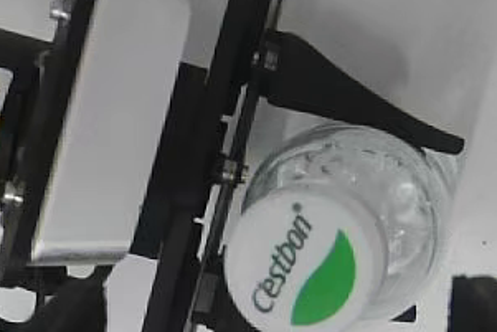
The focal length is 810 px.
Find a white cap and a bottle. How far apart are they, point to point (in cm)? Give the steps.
White cap: at (306, 256), depth ≈ 15.6 cm
Bottle: at (339, 240), depth ≈ 15.5 cm
Gap in the image plane ≈ 0.7 cm
Depth gap = 15.6 - 15.5 = 0.1 cm
Straight-line distance = sqrt(gap in the image plane^2 + depth gap^2) = sqrt(0.7^2 + 0.1^2) = 0.7 cm
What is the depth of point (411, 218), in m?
0.220
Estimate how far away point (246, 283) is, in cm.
16.0
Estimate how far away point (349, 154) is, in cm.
21.7
